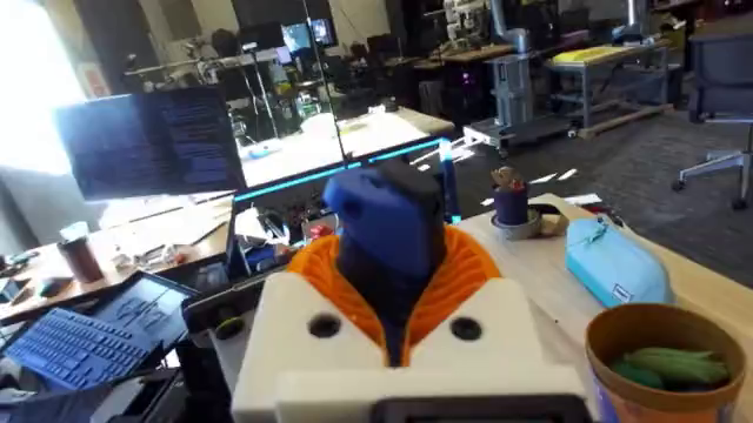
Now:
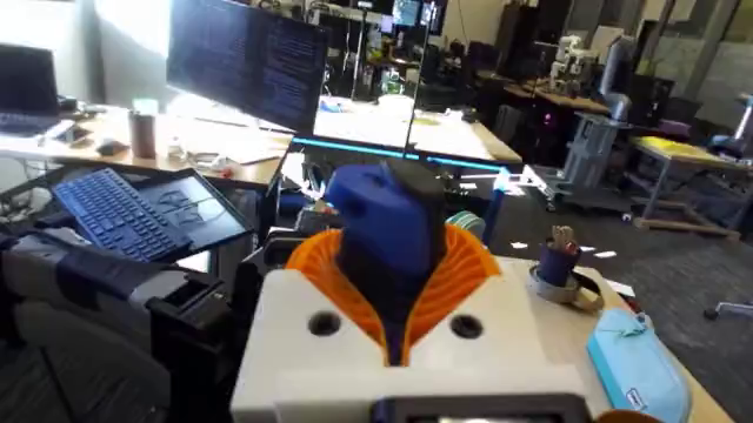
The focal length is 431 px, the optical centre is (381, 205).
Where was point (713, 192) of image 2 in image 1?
[634, 78]
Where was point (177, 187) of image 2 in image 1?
[130, 295]
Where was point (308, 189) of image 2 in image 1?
[274, 238]
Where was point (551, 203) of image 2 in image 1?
[501, 151]
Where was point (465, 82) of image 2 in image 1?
[377, 77]
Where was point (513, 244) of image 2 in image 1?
[483, 203]
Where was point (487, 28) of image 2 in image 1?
[377, 20]
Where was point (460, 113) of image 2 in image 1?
[382, 107]
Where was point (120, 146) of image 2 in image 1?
[64, 280]
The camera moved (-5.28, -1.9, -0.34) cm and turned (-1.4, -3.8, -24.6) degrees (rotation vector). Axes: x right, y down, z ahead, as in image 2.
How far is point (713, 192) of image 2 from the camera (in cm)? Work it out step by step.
Match in image 1: (634, 78)
Lens distortion: small
With the camera's turn undone = (634, 78) rotated by (1.4, 3.8, 24.6) degrees = (709, 190)
Shift in x = 709 - 713 = -4 px, too small to triangulate
Depth ≈ 477.8 cm
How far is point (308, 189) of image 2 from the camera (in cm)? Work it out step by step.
Match in image 1: (274, 238)
Lens distortion: small
With the camera's turn undone = (274, 238) rotated by (1.4, 3.8, 24.6) degrees = (301, 187)
Shift in x = 301 - 308 = -7 px, too small to triangulate
Depth ≈ 317.1 cm
